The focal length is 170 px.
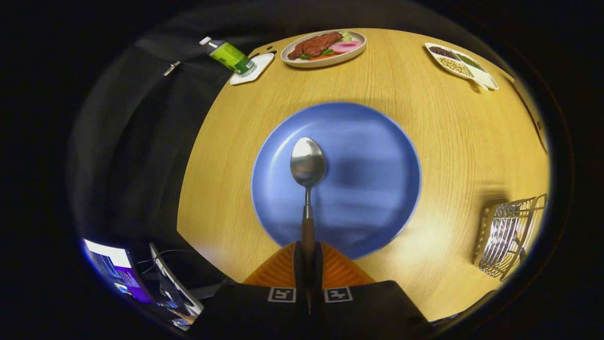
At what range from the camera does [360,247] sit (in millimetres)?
149

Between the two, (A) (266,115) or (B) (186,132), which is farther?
(B) (186,132)

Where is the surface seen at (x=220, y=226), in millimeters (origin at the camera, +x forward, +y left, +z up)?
(261, 149, -114)

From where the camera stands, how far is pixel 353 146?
195 millimetres

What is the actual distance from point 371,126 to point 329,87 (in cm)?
12.5

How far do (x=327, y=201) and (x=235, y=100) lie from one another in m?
0.362

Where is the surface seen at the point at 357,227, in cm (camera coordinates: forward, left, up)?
(16.3, -5.9, -7.1)

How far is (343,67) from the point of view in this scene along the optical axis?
9.88 inches

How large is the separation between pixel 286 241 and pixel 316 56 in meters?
0.386

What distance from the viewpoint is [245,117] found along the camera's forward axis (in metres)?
0.318

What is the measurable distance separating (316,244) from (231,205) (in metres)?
0.189

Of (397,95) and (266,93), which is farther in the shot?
(266,93)

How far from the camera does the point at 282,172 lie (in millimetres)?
222

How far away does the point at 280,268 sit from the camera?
90 mm

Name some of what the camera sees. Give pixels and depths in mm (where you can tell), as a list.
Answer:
- spoon [308,165]
- blue plate [377,193]: 166 mm

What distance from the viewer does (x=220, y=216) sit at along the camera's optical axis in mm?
267

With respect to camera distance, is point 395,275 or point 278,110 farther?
point 278,110

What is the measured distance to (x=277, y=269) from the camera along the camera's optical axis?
8.8 cm
